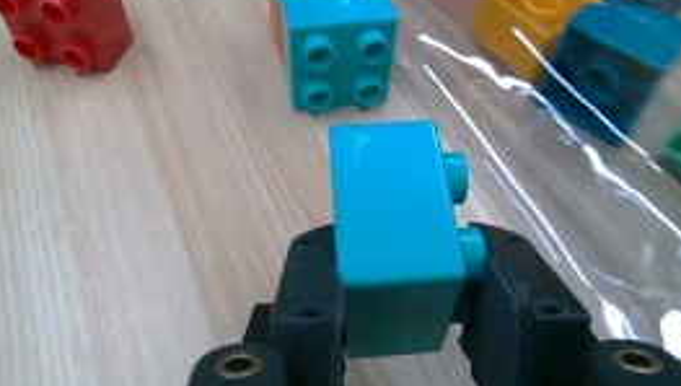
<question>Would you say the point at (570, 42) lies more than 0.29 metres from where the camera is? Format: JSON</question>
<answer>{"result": false}</answer>
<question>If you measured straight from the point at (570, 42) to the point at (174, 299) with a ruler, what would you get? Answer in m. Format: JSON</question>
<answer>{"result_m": 0.133}</answer>
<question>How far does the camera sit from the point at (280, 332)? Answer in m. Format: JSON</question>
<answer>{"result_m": 0.071}</answer>
